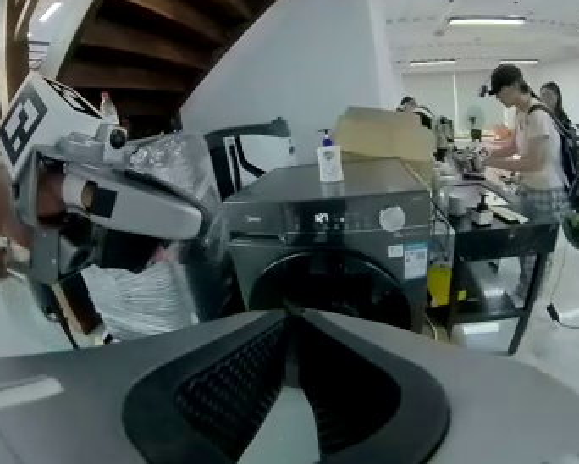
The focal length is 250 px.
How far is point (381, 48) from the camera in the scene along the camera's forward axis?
5.906ft

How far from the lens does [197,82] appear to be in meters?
1.923

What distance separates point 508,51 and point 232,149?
5.610 meters

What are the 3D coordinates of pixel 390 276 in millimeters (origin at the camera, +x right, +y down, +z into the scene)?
(273, 127, 676)

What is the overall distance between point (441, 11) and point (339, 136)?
12.588 ft

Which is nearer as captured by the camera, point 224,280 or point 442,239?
point 442,239

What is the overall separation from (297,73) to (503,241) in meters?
1.809

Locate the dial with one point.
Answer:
(390,217)

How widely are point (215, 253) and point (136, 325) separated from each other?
52.3 centimetres

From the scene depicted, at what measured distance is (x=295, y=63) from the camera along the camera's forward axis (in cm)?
175.3

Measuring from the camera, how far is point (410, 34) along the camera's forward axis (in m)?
3.511

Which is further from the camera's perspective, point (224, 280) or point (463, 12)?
point (463, 12)

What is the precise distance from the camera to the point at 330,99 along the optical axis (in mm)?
1846

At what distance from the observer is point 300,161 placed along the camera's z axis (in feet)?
6.951

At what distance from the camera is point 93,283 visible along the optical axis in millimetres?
1068

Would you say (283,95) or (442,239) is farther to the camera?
(283,95)

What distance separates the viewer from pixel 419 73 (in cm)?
431.7

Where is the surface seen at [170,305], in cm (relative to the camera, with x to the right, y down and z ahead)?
(-49.7, 32.0, 102.4)
